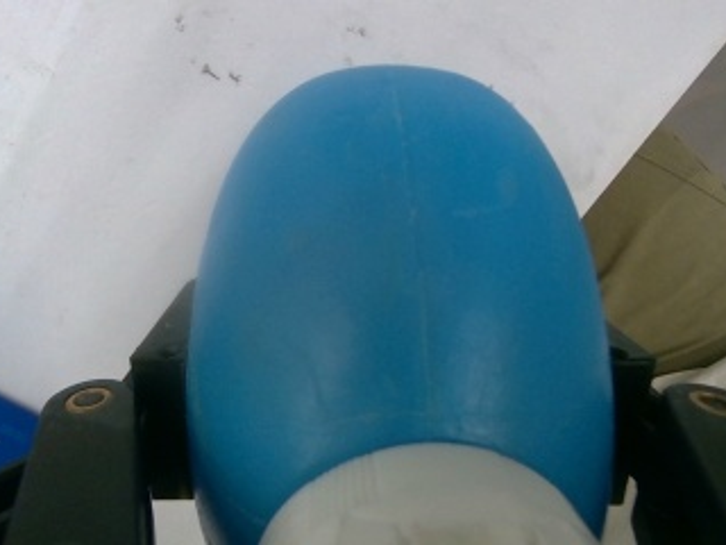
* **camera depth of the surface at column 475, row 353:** 68mm
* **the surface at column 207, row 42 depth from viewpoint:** 182mm
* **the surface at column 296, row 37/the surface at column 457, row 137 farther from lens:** the surface at column 296, row 37
